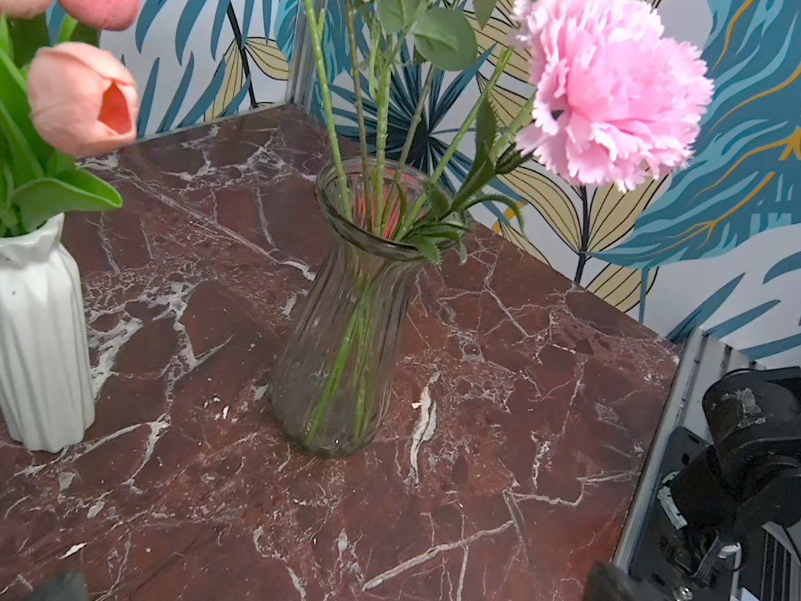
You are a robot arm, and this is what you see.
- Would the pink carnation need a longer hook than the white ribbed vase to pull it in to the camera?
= no
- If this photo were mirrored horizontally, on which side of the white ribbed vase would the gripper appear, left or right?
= left
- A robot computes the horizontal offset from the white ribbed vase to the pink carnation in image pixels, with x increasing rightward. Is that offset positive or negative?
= positive
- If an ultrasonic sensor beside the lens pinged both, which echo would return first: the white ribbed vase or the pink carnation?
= the pink carnation
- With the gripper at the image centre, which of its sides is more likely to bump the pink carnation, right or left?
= right
